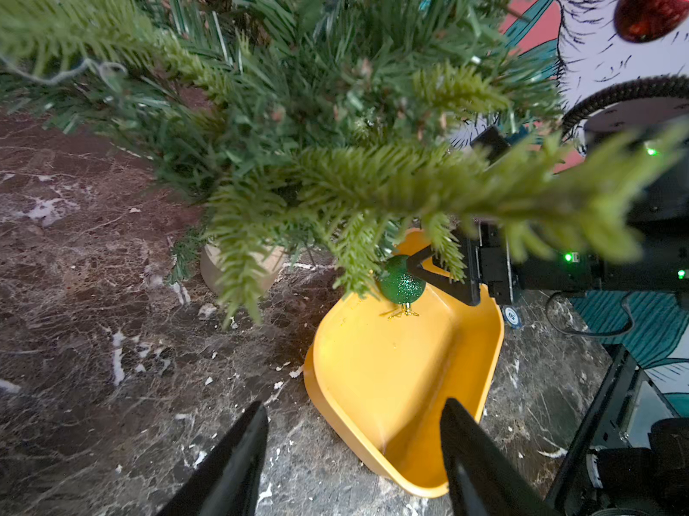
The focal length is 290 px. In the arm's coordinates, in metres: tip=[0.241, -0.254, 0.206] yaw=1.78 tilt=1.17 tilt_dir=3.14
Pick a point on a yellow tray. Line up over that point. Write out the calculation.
Yellow tray: at (384, 370)
Going straight down, the gripper lands at: (245, 456)
Error right in the image ≈ 0.129 m
Error up in the image ≈ 0.077 m
Image right, in the arm's axes = (cos(yaw), sin(yaw)) = (cos(1.78), sin(1.78)) = (-0.208, 0.978)
Image up, in the arm's axes = (-sin(yaw), cos(yaw)) = (-0.978, -0.208)
Move = error right · image right + error up · image up = 0.129 · (-0.208, 0.978) + 0.077 · (-0.978, -0.208) = (-0.102, 0.110) m
Target = tip + move = (0.241, -0.254) + (-0.102, 0.110) = (0.139, -0.144) m
Length of the move = √((-0.102)² + 0.110²) = 0.150 m
Already lined up (within 0.02 m)? 0.150 ≥ 0.02, so no
